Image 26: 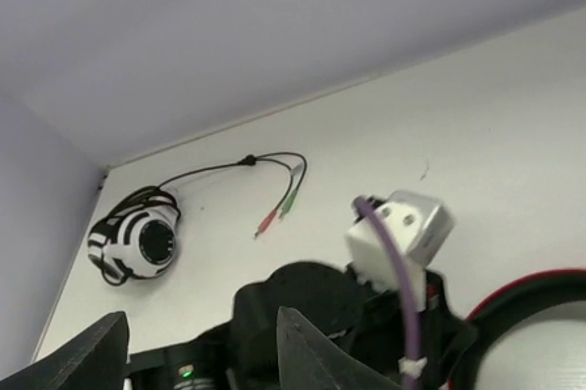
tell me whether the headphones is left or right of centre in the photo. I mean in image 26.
left
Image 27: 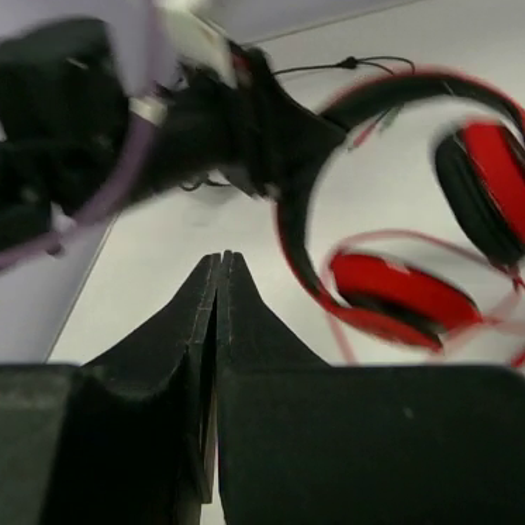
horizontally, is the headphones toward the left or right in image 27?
right
